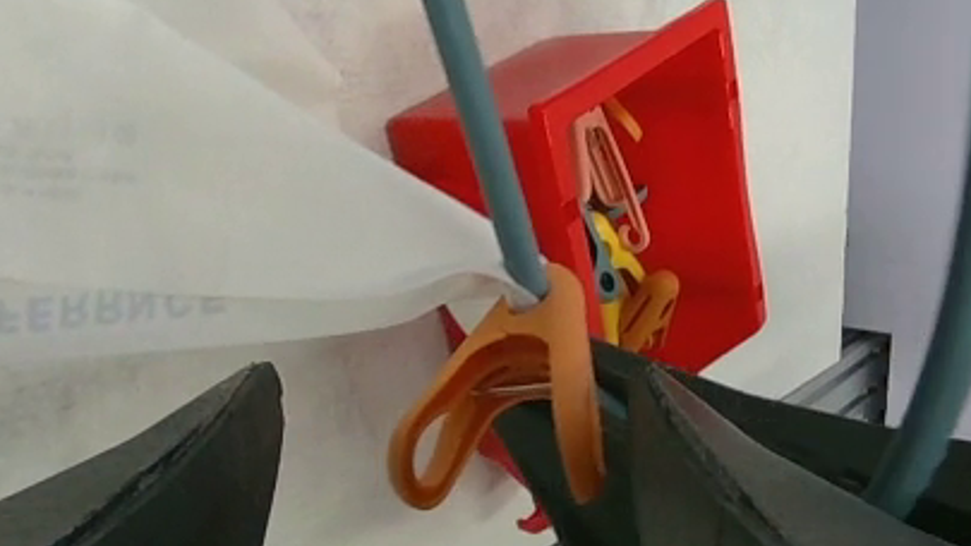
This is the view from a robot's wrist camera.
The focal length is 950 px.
> If the camera panned left, would the white fabric at 32,128's distance from the centre of the view grow?
No
> If only the right half of the picture were blacked out, would the white fabric at 32,128 be mostly blacked out too?
No
